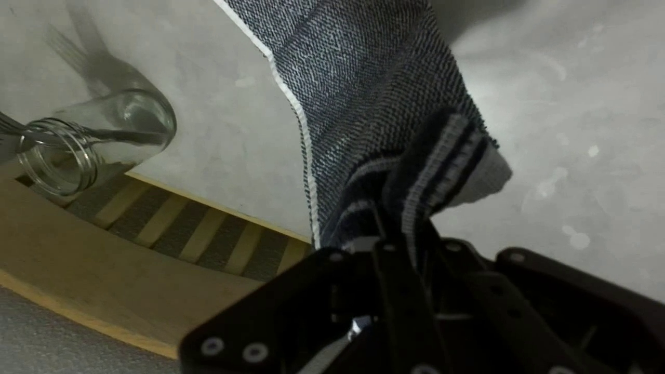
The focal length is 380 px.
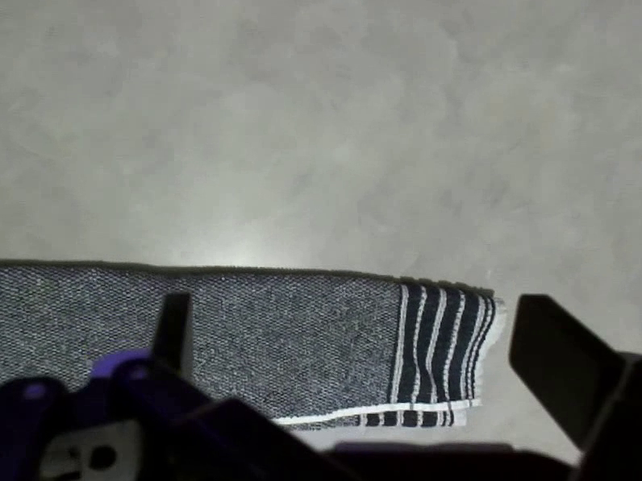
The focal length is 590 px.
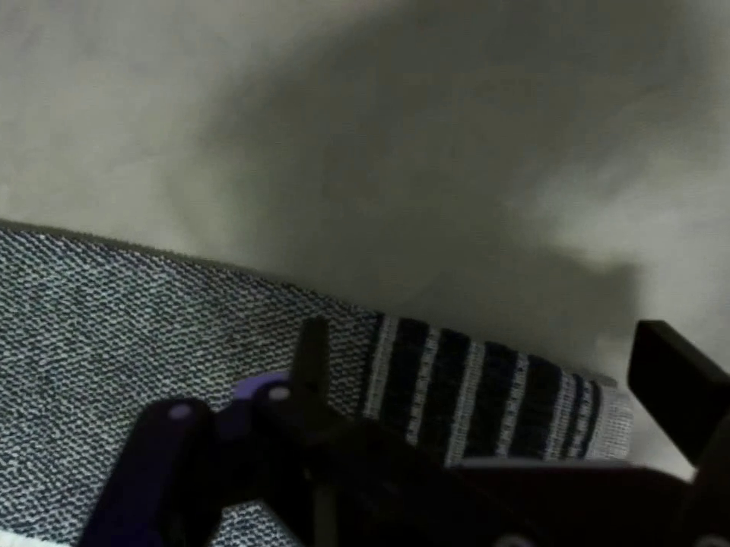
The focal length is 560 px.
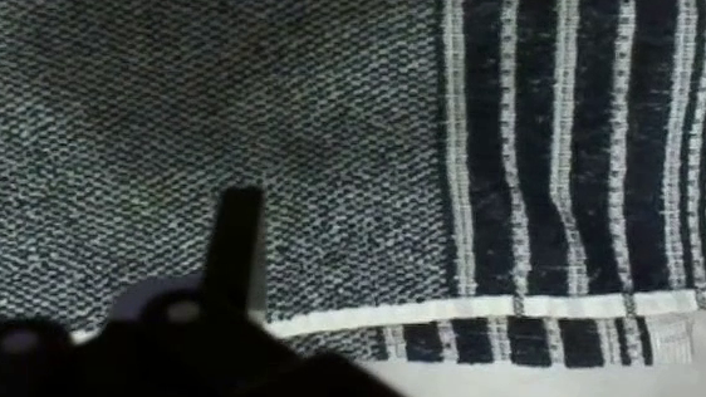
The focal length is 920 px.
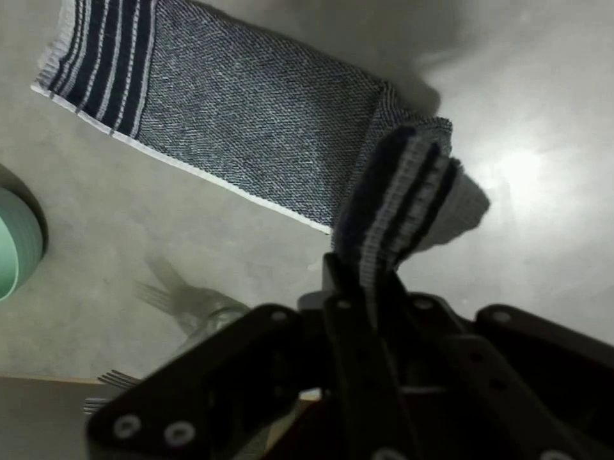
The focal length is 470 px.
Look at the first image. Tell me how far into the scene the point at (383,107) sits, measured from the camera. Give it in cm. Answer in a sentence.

Along the camera's viewing axis, the point at (383,107) is 15.7 centimetres out.

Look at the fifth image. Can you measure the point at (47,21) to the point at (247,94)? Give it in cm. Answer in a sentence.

Going straight from the point at (47,21) to the point at (247,94) covers 24.4 centimetres.

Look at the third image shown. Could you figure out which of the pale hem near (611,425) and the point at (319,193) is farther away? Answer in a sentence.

Of the pale hem near (611,425) and the point at (319,193), the more remote from the camera is the point at (319,193).

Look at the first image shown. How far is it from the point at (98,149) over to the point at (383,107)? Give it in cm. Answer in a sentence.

Taking depth into account, the point at (98,149) and the point at (383,107) are 30.6 centimetres apart.

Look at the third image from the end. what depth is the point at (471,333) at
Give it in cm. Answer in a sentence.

The camera depth at the point at (471,333) is 25.3 centimetres.

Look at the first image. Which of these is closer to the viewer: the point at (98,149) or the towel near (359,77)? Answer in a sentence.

Between the point at (98,149) and the towel near (359,77), the one that comes first in depth is the towel near (359,77).

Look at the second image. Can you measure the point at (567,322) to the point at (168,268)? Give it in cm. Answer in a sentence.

Measured in 3D, the distance from the point at (567,322) to the point at (168,268) is 39.0 centimetres.

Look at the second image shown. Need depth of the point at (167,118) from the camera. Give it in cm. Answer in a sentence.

The point at (167,118) lies at roughly 46.3 centimetres from the camera.

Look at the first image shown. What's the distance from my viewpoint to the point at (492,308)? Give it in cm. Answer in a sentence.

The distance between the lens and the point at (492,308) is 9.0 centimetres.

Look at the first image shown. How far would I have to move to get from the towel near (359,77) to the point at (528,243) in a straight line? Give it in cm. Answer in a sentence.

A string stretched from the towel near (359,77) to the point at (528,243) would measure 32.8 centimetres.

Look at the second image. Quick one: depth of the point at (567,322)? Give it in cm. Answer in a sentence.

The camera is separated from the point at (567,322) by 14.6 centimetres.

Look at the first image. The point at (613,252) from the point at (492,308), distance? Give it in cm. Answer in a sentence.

The distance from the point at (613,252) to the point at (492,308) is 39.2 centimetres.

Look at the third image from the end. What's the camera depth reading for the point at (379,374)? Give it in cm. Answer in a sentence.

Relative to the camera, the point at (379,374) sits at a depth of 23.8 centimetres.

